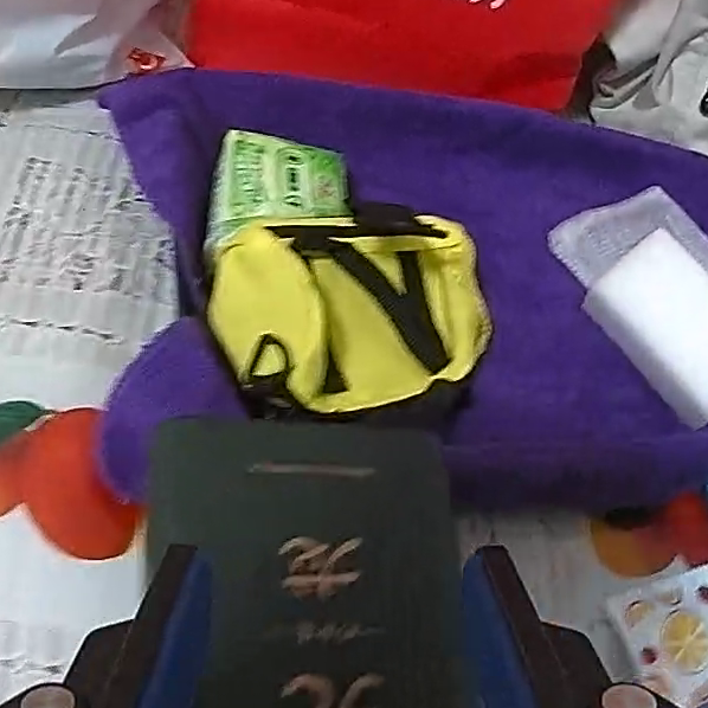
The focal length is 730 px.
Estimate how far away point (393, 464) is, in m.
0.187
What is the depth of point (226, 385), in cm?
22.2
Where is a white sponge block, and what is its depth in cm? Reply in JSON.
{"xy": [675, 329], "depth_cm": 29.3}
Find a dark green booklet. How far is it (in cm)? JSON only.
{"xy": [320, 649], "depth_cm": 15.3}
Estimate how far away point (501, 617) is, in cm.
9.8
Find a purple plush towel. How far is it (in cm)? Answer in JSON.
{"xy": [468, 175], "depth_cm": 37.1}
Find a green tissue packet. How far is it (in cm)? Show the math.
Pixel: (278, 175)
Endpoints: (211, 192), (348, 210)
Apparent span = sqrt((348 - 211)**2 + (210 - 192)**2) = 138 px
Physical span ~ 5.5 cm
Distance = focal length * physical span / apparent span = 730 * 5.5 / 138 = 29.1 cm
